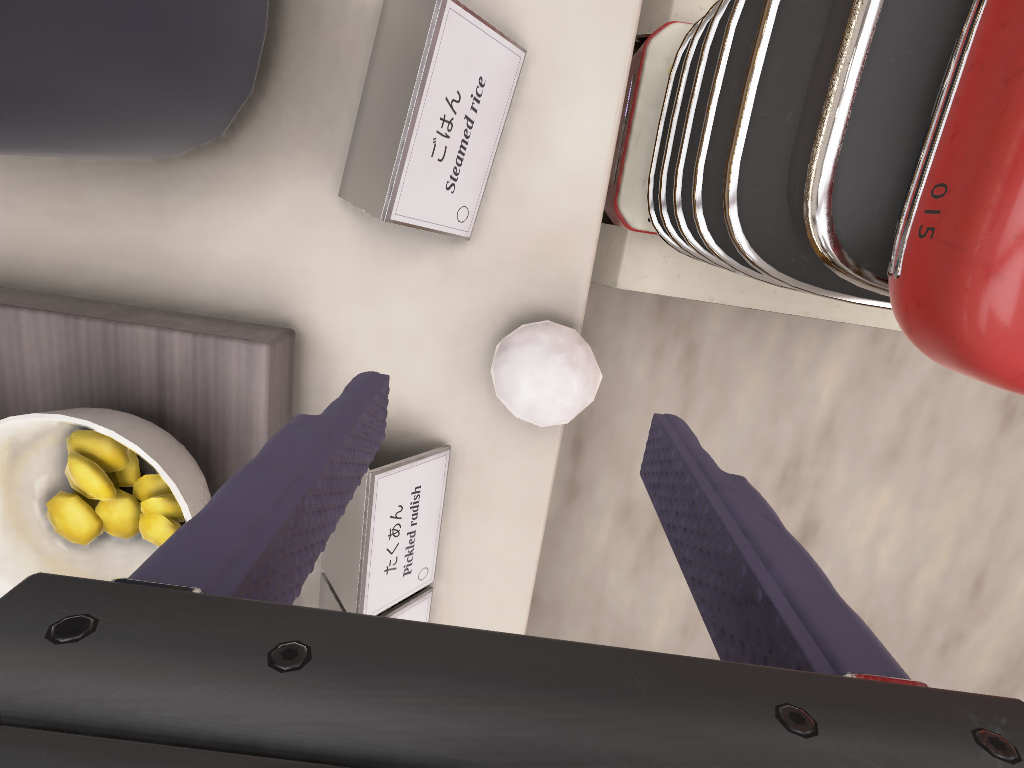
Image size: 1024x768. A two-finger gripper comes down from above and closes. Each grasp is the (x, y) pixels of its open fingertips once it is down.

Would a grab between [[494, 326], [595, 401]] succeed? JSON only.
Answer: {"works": true}

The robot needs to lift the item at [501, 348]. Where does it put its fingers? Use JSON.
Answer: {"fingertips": [[476, 376], [616, 356]]}

